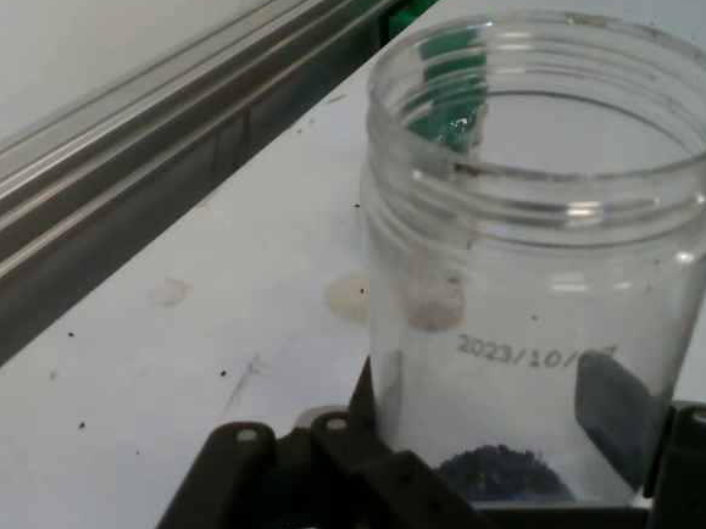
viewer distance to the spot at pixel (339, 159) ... 0.482 m
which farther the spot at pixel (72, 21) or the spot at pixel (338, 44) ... the spot at pixel (338, 44)
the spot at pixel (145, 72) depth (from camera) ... 0.637 m
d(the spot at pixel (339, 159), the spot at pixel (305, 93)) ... 0.422 m
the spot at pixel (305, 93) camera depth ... 0.880 m
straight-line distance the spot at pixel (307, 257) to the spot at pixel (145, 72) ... 0.328 m
